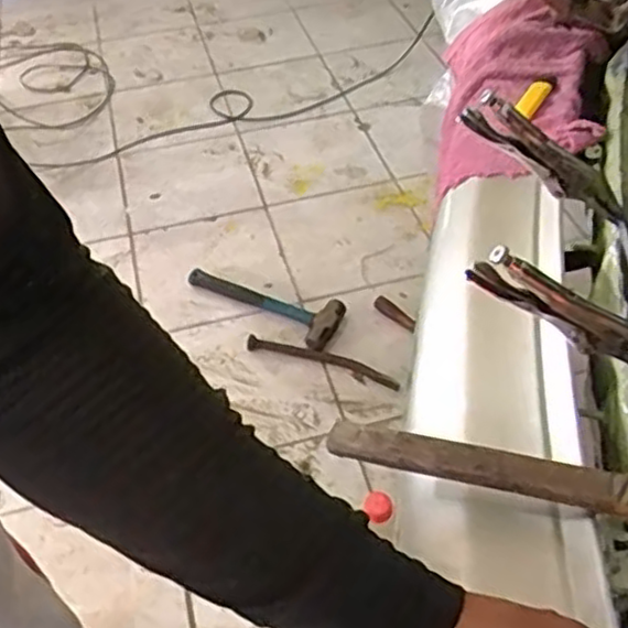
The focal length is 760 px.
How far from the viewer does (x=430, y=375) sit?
837mm

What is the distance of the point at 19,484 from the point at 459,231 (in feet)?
1.777

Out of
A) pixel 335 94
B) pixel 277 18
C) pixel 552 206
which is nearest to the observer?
pixel 552 206

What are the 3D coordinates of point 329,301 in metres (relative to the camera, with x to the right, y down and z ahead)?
(0.031, -0.026, 1.497)

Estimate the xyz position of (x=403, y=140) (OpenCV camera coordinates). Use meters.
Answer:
(0.214, -0.415, 1.802)

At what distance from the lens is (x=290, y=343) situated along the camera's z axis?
1.453m

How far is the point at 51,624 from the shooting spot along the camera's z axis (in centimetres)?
86.7

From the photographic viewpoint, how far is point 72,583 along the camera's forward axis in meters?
1.119

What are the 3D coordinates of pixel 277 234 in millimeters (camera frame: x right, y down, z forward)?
(-81, -176, 1658)

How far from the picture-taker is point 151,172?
5.995 ft

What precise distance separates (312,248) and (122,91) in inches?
33.62

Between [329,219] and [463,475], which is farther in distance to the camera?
[329,219]

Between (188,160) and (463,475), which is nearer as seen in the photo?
(463,475)

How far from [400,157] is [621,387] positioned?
1.323m

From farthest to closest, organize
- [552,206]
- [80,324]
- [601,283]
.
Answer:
[552,206], [601,283], [80,324]

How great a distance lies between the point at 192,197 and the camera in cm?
177.7

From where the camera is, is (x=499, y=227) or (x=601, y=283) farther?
(x=499, y=227)

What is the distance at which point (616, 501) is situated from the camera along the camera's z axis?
0.434m

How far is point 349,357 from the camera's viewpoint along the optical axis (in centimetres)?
141.3

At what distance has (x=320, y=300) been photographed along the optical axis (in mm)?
1503

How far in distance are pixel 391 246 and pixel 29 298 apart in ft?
4.319

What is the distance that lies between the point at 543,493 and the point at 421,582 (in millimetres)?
135

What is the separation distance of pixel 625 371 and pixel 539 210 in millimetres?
229
